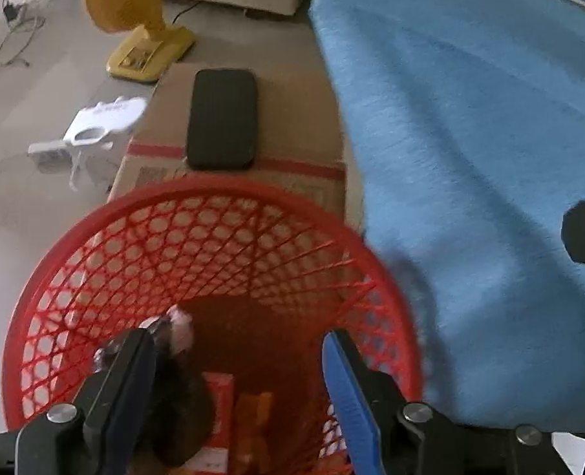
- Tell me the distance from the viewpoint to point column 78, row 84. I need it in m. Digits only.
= 0.988
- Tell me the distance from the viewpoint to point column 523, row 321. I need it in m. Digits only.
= 0.187
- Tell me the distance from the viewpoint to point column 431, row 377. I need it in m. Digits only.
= 0.219
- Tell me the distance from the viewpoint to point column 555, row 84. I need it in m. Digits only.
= 0.257
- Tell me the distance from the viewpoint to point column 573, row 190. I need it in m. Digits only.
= 0.208
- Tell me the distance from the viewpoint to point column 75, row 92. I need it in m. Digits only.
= 0.973
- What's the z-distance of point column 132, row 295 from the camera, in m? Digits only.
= 0.283
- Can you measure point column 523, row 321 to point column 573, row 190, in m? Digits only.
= 0.095
